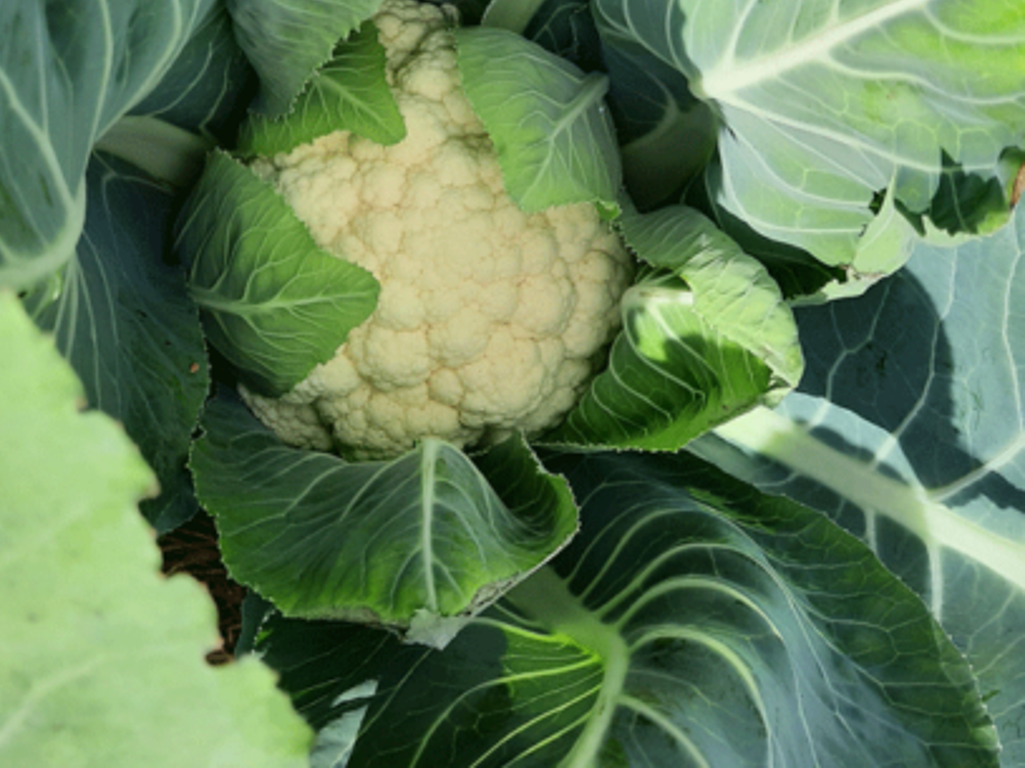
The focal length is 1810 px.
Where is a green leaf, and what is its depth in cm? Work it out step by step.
Location: (384, 517)
Edges: (202, 502), (565, 542)
Apparent span = √((565 − 202)² + (542 − 502)²) = 365 px
Real span ≈ 12.4 cm
Depth = focal length × real span / apparent span = 1810 × 12.4 / 365 = 61.5 cm
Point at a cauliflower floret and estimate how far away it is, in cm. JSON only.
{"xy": [444, 275], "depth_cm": 68.2}
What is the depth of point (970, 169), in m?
0.59
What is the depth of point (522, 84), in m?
0.66
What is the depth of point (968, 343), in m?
0.73
